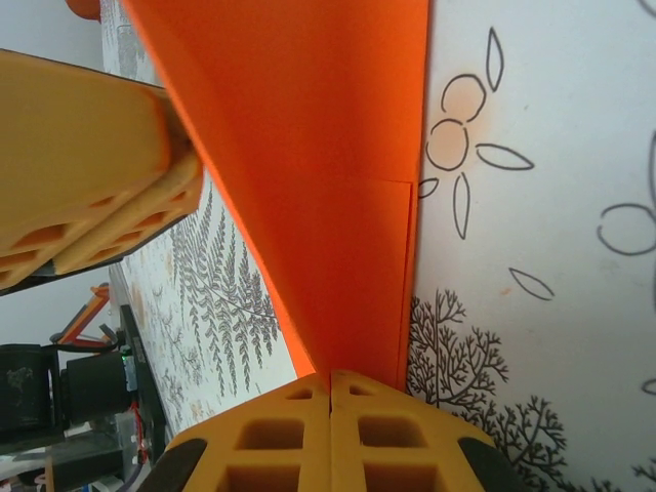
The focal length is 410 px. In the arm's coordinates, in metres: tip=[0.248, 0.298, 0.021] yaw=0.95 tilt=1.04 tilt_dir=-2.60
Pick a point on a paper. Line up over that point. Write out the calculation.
Paper: pixel (328, 185)
Spot straight below the gripper: (363, 382)
Gap right in the picture ≈ 0.006 m (measured parallel to the ground, though from here the point appears left of the landing spot)
Gap up in the picture ≈ 0.047 m
Picture right, in the arm's axes = (cos(yaw), sin(yaw)) = (cos(0.95), sin(0.95)) = (0.582, 0.813)
Picture up, in the arm's axes = (-sin(yaw), cos(yaw)) = (-0.813, 0.582)
Move = gap right × picture right + gap up × picture up = 0.006 × (0.582, 0.813) + 0.047 × (-0.813, 0.582) = (-0.035, 0.032) m
Goal = tip + move = (0.248, 0.298) + (-0.035, 0.032) = (0.213, 0.330) m
Length of the move = √((-0.035)² + 0.032²) = 0.047 m
Already lined up (within 0.02 m)? 0.047 ≥ 0.02, so no
